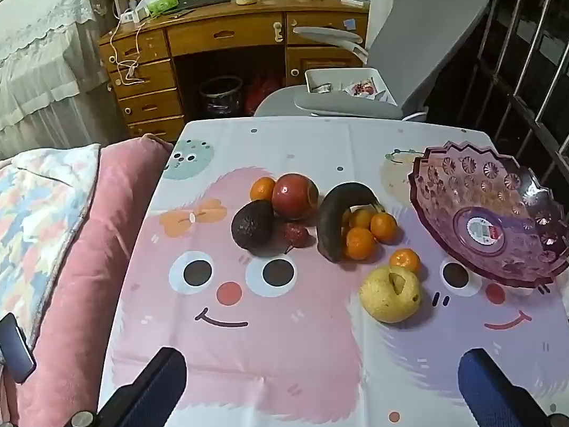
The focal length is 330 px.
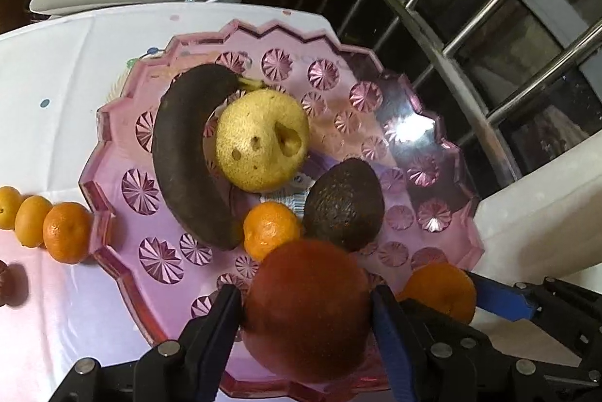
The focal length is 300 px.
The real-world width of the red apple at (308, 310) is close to 46 mm.
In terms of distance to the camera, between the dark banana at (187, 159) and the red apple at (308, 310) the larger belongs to the dark banana.
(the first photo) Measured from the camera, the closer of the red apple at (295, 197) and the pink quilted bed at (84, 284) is the red apple.
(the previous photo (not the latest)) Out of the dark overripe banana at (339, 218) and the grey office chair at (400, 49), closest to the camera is the dark overripe banana.
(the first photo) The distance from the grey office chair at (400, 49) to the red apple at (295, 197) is 663 mm.
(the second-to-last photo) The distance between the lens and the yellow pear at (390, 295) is 349 mm.
